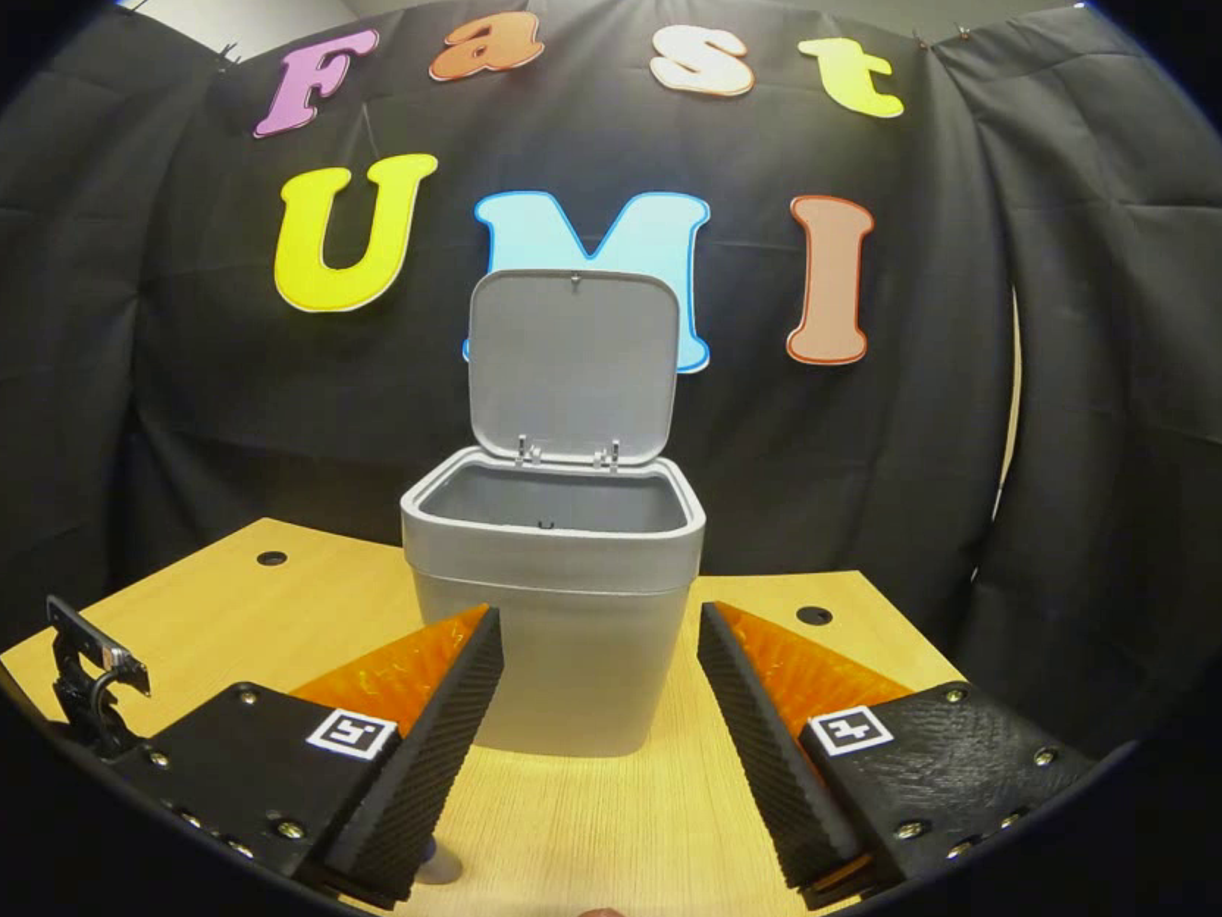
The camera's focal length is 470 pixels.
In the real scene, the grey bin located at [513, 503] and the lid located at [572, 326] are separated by 0.20 meters, point to point.
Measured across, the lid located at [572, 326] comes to 0.19 meters.
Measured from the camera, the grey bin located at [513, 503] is 0.45 meters away.
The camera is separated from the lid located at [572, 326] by 0.41 meters.
